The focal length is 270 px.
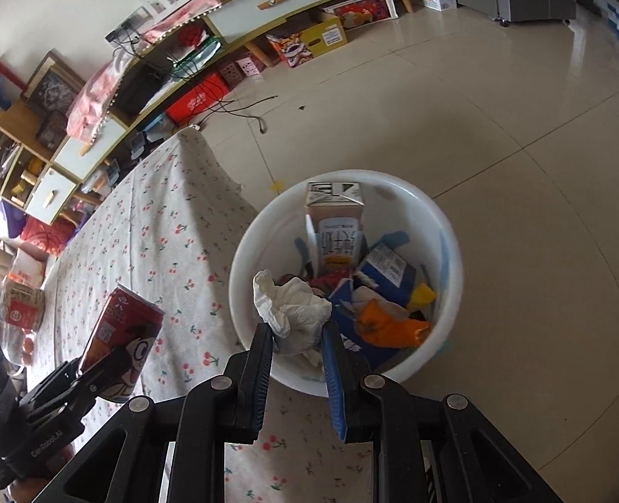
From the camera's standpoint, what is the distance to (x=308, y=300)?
123mm

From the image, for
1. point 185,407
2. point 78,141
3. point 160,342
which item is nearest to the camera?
point 185,407

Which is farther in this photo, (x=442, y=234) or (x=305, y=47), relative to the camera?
(x=305, y=47)

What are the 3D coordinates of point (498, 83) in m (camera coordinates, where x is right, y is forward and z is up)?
(0.581, 0.571, 0.518)

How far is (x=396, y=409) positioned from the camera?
0.062 m

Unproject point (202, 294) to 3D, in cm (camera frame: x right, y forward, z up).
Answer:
(-9.7, 23.4, -3.9)

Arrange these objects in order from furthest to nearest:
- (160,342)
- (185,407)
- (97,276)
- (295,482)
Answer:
(97,276), (160,342), (295,482), (185,407)

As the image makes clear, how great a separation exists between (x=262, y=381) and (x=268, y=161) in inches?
28.68

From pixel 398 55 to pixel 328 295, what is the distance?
3.117ft

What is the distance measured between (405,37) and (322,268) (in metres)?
1.081

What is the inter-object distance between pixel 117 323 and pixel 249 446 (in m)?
0.131

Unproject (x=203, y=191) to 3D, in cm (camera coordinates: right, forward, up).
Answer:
(-13.8, 33.7, 8.0)

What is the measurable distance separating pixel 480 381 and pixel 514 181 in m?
0.415

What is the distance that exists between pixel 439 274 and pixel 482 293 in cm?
29.1

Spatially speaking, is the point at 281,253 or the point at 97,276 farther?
the point at 97,276

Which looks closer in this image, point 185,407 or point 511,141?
point 185,407

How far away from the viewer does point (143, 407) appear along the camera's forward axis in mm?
56

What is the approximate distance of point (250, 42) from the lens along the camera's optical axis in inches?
33.88

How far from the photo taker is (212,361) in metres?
0.203

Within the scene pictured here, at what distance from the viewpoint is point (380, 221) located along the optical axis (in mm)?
280

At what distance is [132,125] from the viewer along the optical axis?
906 millimetres

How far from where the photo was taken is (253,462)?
0.509 ft

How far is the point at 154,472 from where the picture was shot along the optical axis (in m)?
0.043
